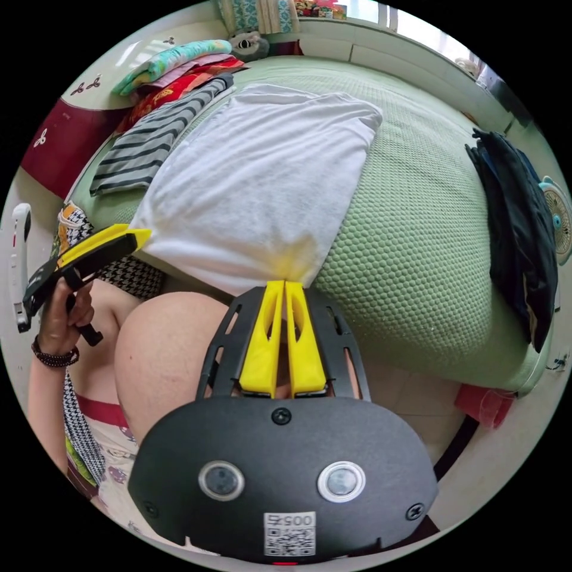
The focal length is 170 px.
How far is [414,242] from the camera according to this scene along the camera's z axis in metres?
0.13

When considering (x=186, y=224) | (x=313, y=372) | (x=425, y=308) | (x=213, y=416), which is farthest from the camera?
(x=186, y=224)

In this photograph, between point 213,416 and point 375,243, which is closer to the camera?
point 213,416

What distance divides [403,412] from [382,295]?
28.59 inches

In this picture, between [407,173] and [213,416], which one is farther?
[407,173]

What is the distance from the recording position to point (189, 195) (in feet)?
0.49

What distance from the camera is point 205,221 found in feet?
0.49

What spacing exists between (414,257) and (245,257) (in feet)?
0.53

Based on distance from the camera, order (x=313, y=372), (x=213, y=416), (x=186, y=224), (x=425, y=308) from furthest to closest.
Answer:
(x=186, y=224) > (x=425, y=308) > (x=313, y=372) > (x=213, y=416)

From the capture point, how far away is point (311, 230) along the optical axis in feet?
0.47

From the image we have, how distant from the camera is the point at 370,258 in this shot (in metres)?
0.14

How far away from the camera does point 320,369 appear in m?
0.07

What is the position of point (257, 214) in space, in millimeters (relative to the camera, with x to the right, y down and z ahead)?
(-29, -71, 146)

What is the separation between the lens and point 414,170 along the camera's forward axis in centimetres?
15.0

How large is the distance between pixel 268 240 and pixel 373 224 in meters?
0.10

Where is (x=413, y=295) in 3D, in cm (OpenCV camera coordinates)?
(12.0, 0.6, 13.4)

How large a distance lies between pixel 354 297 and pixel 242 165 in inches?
7.22

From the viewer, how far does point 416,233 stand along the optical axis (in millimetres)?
133

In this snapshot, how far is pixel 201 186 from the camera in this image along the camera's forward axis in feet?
0.49

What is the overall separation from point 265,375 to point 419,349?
181 millimetres

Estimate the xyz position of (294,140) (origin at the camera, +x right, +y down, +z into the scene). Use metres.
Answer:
(0.008, -0.192, 0.166)

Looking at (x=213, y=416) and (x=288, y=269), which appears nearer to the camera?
(x=213, y=416)
